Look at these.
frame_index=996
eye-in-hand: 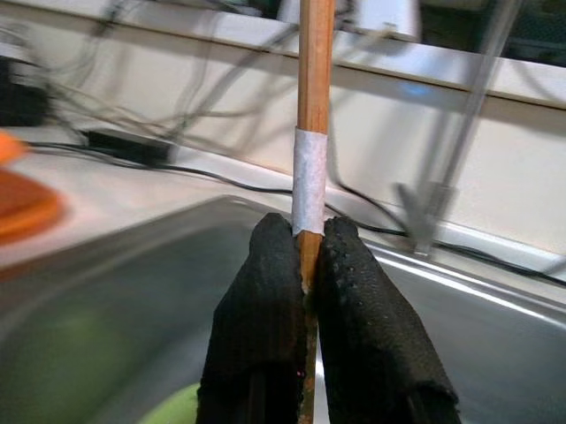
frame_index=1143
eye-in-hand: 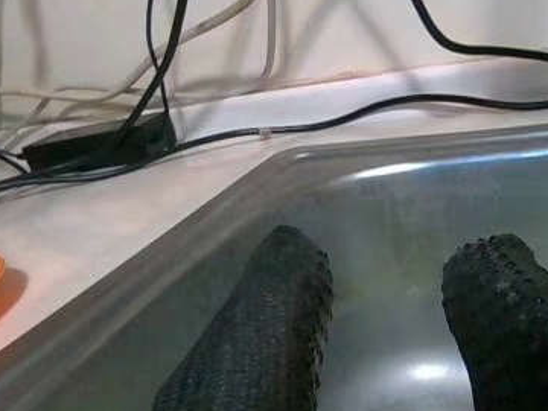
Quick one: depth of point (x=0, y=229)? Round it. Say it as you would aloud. forty-seven centimetres
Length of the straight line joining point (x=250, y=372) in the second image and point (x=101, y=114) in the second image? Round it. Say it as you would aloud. fifty-nine centimetres
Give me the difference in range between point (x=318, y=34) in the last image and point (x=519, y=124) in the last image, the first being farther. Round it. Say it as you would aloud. ten centimetres
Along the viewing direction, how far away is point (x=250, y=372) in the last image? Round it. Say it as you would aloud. seven centimetres
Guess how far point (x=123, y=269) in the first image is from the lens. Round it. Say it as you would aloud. twenty-nine centimetres
